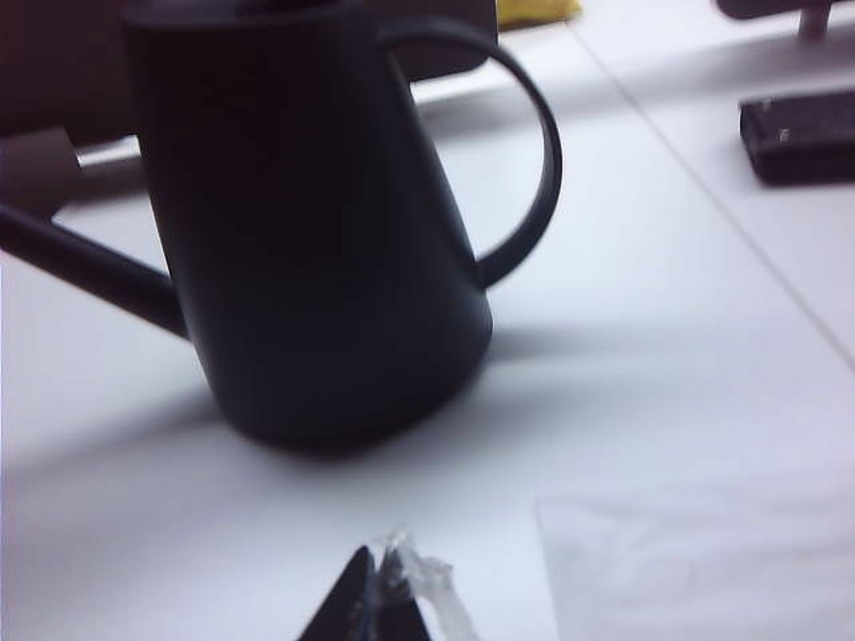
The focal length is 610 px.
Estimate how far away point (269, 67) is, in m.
0.19
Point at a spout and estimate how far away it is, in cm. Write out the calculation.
Pixel: (116, 279)
Edge pixels: (84, 290), (104, 248)
Apparent size = sqrt((104 - 84)**2 + (290 - 248)**2) = 47 px
True size ~ 2.1 cm
Depth = focal length * true size / apparent size = 610 * 2.1 / 47 = 27.3 cm
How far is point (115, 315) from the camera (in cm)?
39.4
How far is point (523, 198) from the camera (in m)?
0.43
